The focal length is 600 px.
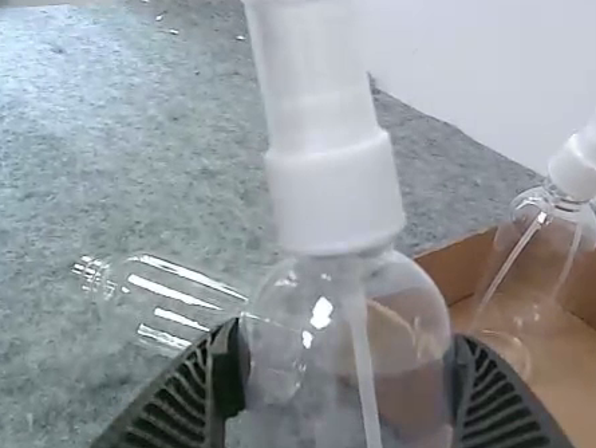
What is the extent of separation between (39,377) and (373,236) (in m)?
0.215

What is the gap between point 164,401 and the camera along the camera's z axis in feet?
0.339

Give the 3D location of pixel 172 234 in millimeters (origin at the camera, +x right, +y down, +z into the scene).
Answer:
(-72, 6, 360)

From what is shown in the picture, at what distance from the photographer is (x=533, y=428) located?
9.1cm

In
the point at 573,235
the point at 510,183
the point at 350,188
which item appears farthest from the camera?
the point at 510,183

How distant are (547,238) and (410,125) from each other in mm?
304

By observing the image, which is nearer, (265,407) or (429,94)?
(265,407)

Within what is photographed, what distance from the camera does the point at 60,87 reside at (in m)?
0.503

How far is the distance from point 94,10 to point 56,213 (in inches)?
15.29

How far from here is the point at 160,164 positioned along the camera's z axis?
42.4 centimetres

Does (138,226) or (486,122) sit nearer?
(138,226)

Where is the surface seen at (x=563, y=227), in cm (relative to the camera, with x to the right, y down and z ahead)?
(11.4, 0.1, 25.1)

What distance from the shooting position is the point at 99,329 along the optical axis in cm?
29.4

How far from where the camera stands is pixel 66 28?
2.013 ft

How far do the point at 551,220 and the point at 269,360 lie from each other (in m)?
0.182

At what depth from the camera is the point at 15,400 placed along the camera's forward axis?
0.257 m

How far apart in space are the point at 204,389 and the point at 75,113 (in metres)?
0.406

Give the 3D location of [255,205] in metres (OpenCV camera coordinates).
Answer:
(-0.028, -0.012, 0.397)

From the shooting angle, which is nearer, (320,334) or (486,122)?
(320,334)

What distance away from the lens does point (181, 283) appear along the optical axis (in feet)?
1.067

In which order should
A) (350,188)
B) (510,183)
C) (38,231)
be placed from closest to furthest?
(350,188), (38,231), (510,183)

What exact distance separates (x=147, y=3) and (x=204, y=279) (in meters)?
0.489

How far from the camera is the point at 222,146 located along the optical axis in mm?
459
